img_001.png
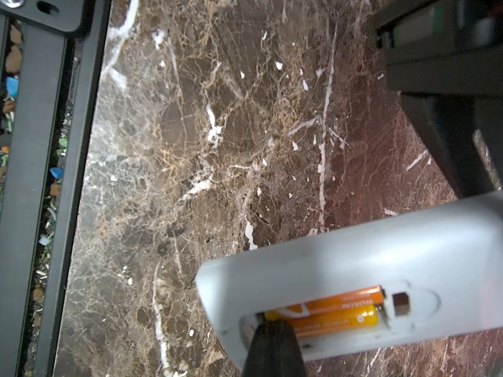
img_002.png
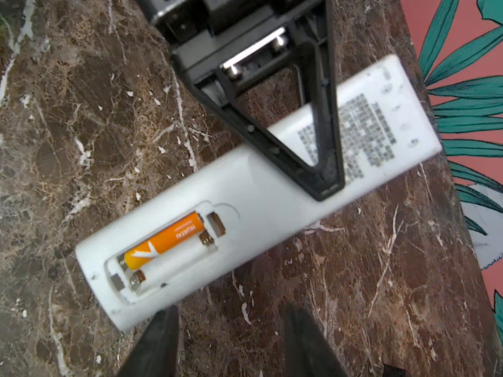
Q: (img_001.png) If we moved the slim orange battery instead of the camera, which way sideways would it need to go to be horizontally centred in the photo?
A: Left.
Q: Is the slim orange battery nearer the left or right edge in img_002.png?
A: Left.
